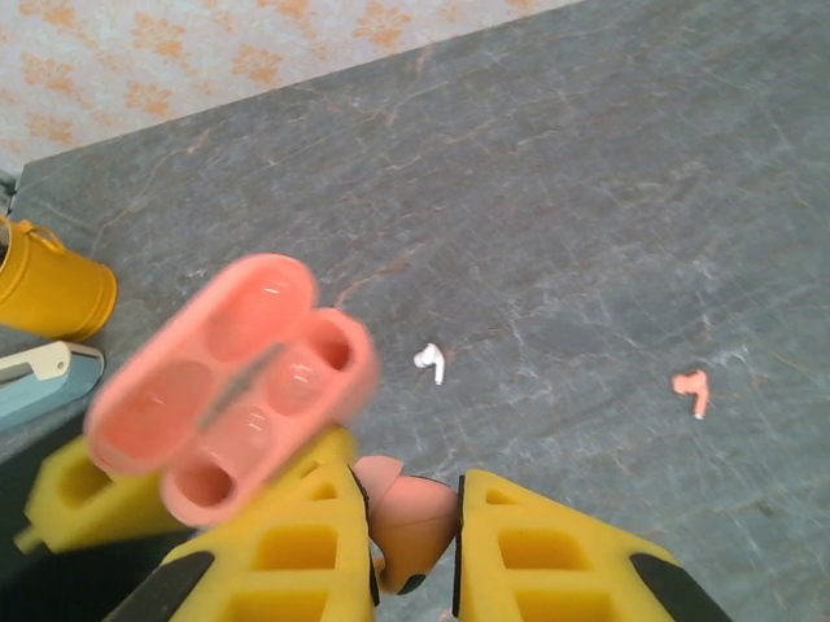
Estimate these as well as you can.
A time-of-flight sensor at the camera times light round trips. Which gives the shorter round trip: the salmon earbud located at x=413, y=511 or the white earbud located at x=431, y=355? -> The salmon earbud.
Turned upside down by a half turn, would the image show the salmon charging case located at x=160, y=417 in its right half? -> Yes.
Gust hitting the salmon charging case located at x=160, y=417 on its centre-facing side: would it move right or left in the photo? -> Left.
